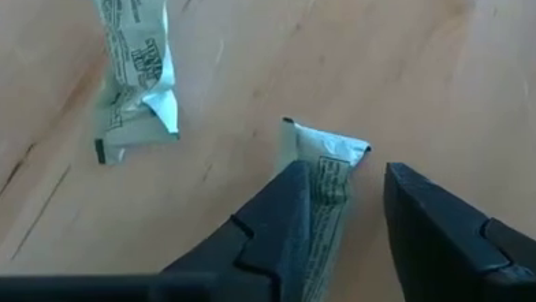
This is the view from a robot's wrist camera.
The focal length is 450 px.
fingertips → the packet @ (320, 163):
1.3 cm.
